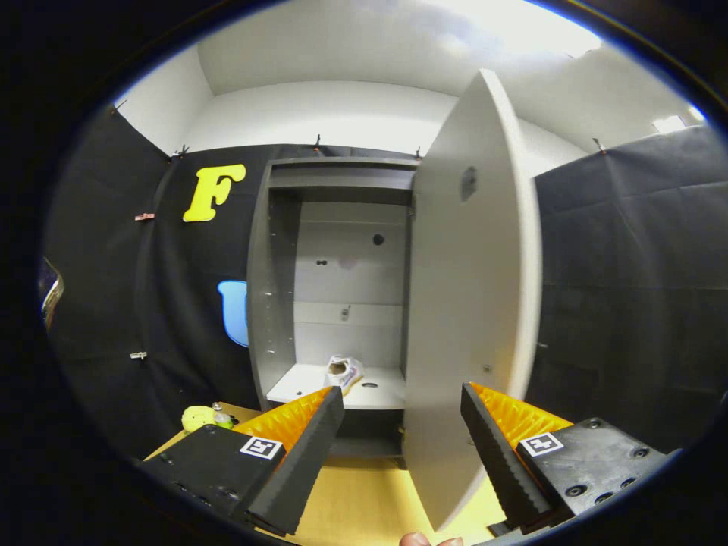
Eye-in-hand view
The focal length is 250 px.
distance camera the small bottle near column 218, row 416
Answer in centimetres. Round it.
51 centimetres
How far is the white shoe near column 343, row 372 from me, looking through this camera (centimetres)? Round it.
66 centimetres
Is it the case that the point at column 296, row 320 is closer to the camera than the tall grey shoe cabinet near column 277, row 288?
no
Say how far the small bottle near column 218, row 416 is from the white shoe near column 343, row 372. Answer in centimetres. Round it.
43 centimetres
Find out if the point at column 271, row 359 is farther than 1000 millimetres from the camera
no
